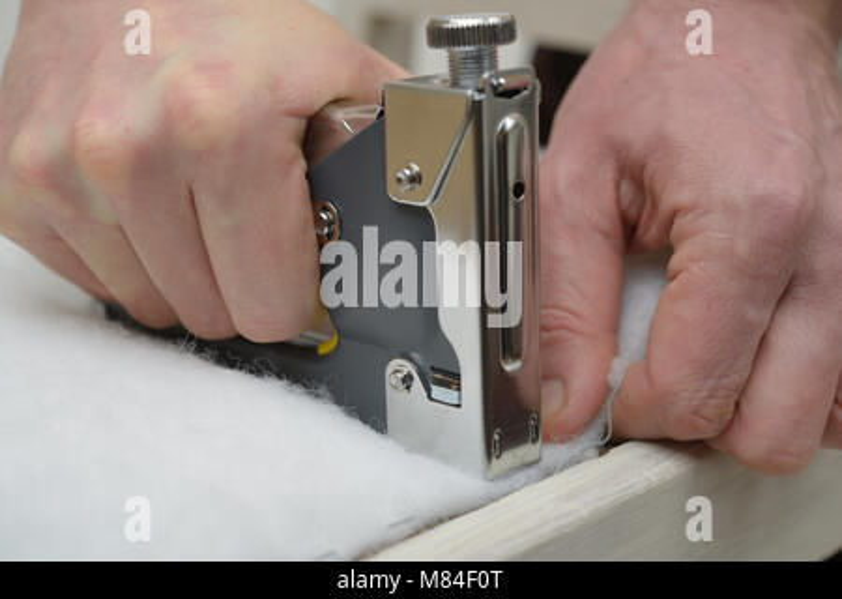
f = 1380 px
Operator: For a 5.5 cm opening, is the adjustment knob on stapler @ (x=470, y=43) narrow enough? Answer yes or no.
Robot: yes
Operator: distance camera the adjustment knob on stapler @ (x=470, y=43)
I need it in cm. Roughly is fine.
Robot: 37
